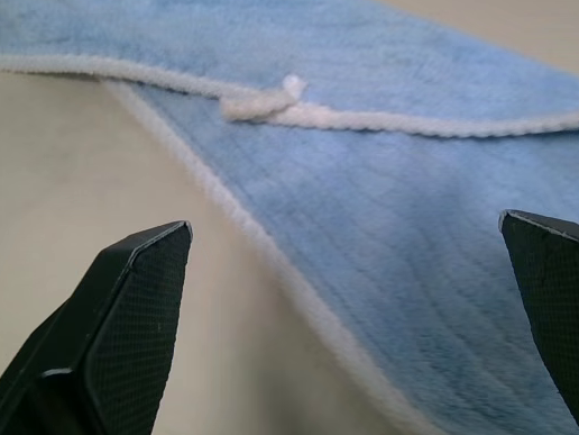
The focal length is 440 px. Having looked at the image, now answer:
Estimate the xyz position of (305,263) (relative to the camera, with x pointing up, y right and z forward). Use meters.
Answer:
(-0.016, 0.006, 0.151)

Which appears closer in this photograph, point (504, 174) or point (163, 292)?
point (163, 292)

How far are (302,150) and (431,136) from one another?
0.057 meters

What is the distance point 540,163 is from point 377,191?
0.072 meters

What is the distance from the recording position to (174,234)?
93 millimetres

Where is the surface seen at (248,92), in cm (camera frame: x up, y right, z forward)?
(5.8, -1.9, 20.7)

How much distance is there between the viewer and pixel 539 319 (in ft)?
0.278

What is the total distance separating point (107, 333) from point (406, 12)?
26.2cm

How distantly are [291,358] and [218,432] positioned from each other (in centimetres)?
2.8

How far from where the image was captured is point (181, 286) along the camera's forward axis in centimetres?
9.7

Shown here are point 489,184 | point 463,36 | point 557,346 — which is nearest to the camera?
point 557,346

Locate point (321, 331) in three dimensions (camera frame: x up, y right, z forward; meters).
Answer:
(-0.035, 0.010, 0.138)

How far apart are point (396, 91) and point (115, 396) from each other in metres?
0.185

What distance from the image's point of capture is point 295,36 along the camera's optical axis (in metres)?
0.242

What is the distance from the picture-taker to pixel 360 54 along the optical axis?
230mm

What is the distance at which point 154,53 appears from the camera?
0.226 meters

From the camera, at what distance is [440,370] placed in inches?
5.00

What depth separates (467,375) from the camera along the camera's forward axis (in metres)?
0.126

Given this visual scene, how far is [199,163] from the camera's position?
18.2 centimetres

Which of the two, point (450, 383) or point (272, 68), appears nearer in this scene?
point (450, 383)

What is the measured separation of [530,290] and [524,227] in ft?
0.043

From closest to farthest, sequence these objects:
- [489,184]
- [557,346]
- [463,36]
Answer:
1. [557,346]
2. [489,184]
3. [463,36]
